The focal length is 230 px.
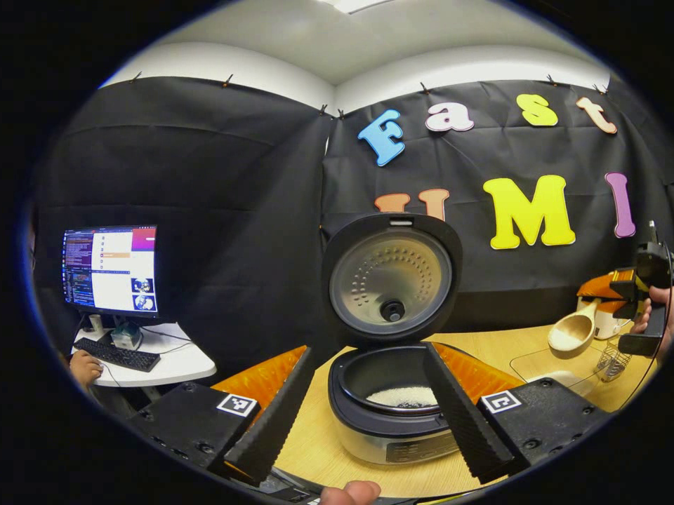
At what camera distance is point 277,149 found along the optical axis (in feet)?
2.994

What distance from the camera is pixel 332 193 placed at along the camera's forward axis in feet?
3.382

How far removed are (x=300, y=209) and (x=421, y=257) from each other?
79.3cm

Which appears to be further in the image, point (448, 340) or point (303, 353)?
point (448, 340)

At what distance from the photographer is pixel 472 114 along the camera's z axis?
0.627 metres

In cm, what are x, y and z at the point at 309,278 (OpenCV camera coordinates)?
(-12.5, 13.5, 100.5)

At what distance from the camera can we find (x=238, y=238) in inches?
33.25

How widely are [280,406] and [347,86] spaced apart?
219.7 centimetres

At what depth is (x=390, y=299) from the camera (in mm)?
334

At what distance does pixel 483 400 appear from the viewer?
5.3 centimetres

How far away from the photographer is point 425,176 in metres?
0.795

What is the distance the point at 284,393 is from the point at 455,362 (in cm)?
9.5

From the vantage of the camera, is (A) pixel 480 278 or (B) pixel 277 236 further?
(B) pixel 277 236

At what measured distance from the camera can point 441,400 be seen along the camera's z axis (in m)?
0.085

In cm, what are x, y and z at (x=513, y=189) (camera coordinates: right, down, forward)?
(59.2, -25.2, 55.6)

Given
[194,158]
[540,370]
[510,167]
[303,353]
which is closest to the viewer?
[303,353]

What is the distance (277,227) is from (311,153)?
1.554 feet

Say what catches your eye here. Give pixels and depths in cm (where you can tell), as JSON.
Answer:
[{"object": "monitor", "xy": [111, 268]}, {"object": "wooden spoon", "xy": [573, 331]}, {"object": "rice cooker", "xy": [392, 421], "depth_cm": 16.6}]
